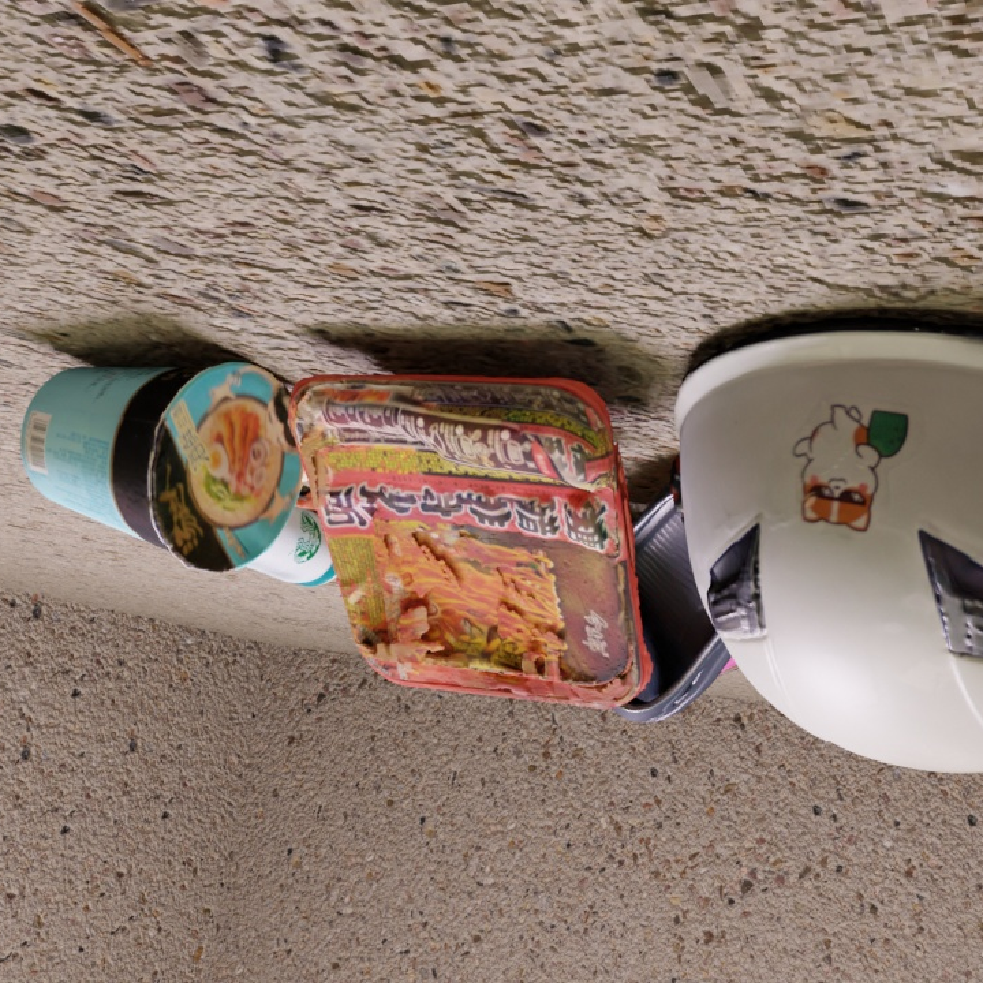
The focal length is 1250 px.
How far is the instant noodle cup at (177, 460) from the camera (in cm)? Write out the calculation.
Edges: (25, 472), (302, 474)
Actual size: about 14.8 cm
Apparent size = sqrt((302 - 25)^2 + (474 - 472)^2) = 277 px
Distance from the camera = focal length * actual size / apparent size = 1250 * 14.8 / 277 = 66.8 cm
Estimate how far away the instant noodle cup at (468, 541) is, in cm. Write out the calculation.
Edges: (324, 536), (633, 536)
Actual size: about 15.3 cm
Apparent size = 633 - 324 = 309 px
Distance from the camera = focal length * actual size / apparent size = 1250 * 15.3 / 309 = 61.9 cm
